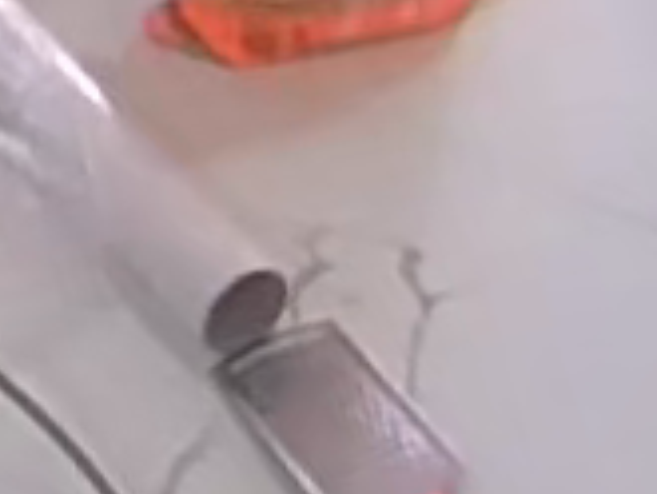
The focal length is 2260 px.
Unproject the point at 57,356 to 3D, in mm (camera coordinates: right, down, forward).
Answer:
(-104, 42, 874)

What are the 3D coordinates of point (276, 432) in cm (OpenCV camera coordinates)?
(-1.9, 6.9, 84.8)

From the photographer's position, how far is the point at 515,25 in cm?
108.2

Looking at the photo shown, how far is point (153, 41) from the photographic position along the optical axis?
102.8 centimetres

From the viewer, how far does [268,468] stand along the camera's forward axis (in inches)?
32.84

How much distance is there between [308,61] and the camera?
1.003 m

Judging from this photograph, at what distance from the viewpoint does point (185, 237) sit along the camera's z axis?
888 millimetres

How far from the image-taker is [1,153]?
2.948ft

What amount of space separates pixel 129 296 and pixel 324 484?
0.399 ft

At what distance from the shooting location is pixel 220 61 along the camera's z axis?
100.8cm

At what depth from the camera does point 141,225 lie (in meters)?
0.895

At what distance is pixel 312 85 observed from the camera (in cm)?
100.8

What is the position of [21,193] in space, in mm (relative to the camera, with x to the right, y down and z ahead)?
(-121, -21, 898)
